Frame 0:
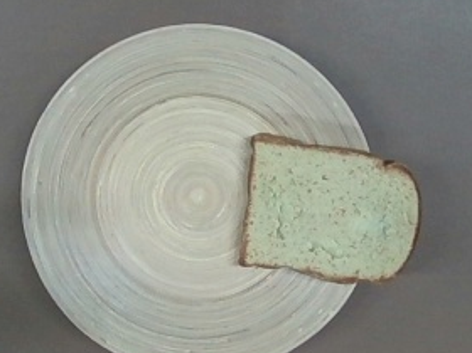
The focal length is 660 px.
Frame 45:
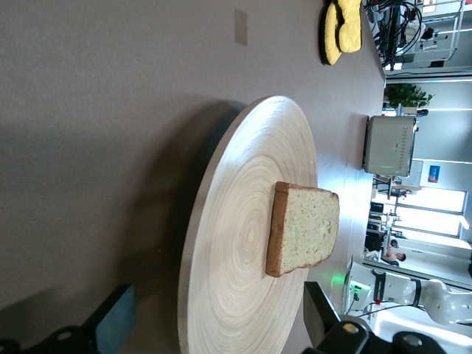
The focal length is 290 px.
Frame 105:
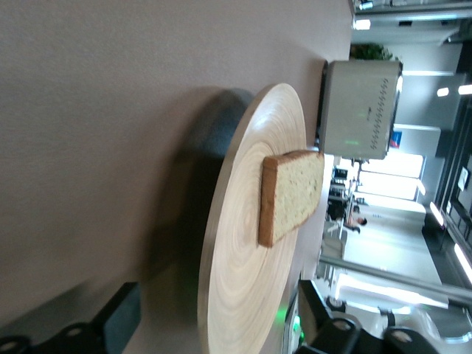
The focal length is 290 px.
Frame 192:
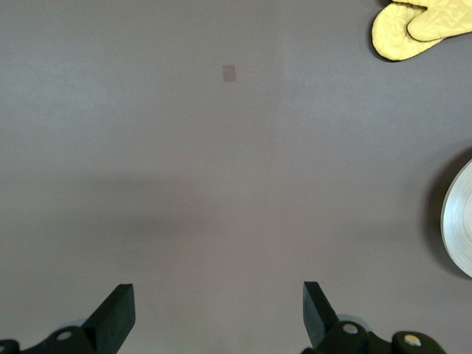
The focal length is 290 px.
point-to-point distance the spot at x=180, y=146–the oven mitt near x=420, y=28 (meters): 0.48
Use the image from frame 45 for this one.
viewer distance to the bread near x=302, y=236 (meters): 0.38
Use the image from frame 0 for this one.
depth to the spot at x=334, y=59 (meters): 0.57
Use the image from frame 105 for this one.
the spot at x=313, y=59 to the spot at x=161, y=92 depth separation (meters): 0.42
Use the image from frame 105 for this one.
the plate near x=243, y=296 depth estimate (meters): 0.32
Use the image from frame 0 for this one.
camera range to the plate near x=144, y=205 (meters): 0.58
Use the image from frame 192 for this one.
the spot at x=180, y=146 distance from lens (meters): 0.56
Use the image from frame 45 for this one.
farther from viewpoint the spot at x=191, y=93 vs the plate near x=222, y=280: plate near x=222, y=280
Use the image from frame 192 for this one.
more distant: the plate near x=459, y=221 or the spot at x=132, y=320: plate near x=459, y=221
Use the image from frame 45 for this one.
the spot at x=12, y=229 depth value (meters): 0.13
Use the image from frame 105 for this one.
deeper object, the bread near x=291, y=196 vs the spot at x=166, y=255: bread near x=291, y=196
